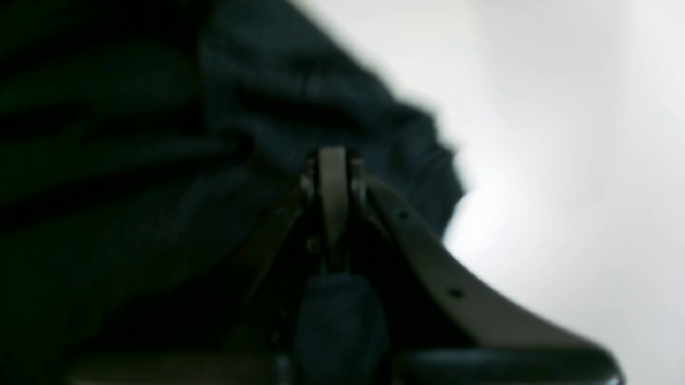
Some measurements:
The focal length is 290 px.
> I need to know: is point (x=660, y=368) nearer the camera than point (x=263, y=232) is? (Y/N)
N.
> I'd like to know which is nearer the camera: point (x=659, y=45) or point (x=602, y=318).
Point (x=602, y=318).
> Depth check: is point (x=349, y=89) in front of point (x=405, y=250) from the camera's point of view? (Y/N)
N.
